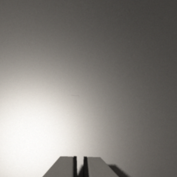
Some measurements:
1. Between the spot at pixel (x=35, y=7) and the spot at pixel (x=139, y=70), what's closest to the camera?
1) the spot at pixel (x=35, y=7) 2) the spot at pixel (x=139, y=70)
2
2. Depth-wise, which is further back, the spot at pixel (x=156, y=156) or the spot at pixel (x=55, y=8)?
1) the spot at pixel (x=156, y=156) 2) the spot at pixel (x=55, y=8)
2
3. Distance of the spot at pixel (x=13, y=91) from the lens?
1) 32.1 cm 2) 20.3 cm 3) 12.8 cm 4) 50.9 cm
3
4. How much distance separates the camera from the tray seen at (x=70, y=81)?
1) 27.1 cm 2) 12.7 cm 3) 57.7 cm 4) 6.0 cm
2
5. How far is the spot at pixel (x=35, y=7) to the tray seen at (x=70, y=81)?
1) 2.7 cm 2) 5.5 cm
2
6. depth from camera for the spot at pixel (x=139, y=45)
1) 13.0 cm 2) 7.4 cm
1
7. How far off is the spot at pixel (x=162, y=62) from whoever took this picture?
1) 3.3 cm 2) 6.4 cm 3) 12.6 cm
3
